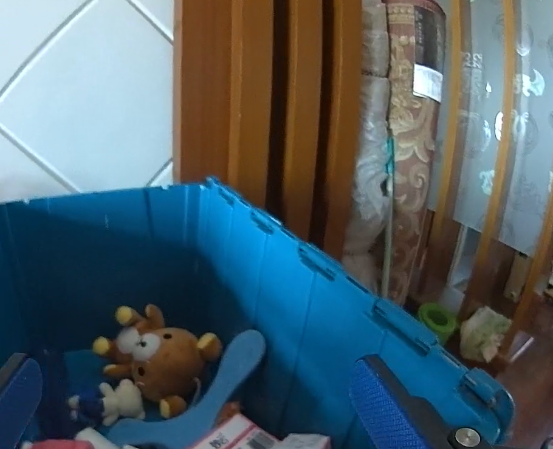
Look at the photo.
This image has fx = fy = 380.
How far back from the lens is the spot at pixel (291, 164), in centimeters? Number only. 90.4
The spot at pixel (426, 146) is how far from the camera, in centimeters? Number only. 107.5
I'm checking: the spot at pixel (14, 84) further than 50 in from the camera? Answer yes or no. no
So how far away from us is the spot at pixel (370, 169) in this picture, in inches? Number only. 40.9
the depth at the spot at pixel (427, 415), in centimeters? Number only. 7.9
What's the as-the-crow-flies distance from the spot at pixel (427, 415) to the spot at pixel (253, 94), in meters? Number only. 0.783
